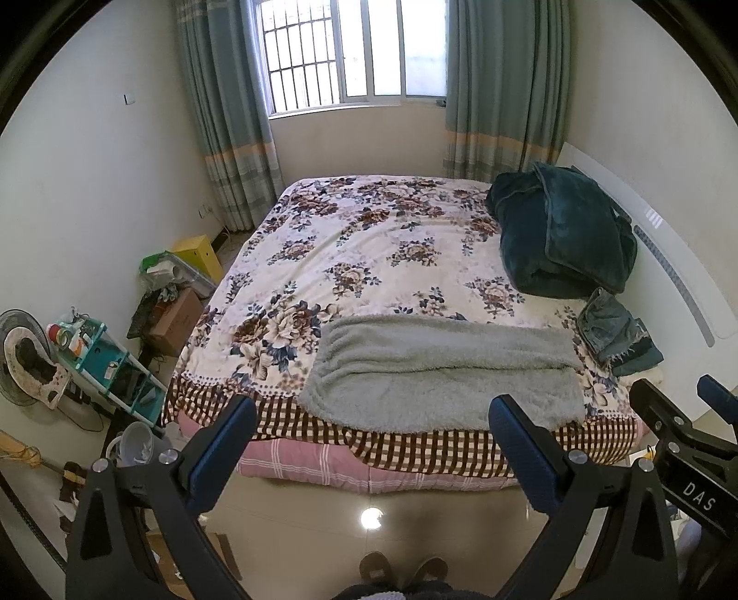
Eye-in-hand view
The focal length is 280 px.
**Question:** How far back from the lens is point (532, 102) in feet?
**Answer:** Point (532, 102) lies at roughly 4.4 ft from the camera.

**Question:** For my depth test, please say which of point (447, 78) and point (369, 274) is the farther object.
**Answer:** Between point (447, 78) and point (369, 274), the one lying at greater depth is point (447, 78).

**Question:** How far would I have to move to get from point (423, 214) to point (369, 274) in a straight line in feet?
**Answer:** Straight-line distance, point (423, 214) to point (369, 274): 1.9 ft.

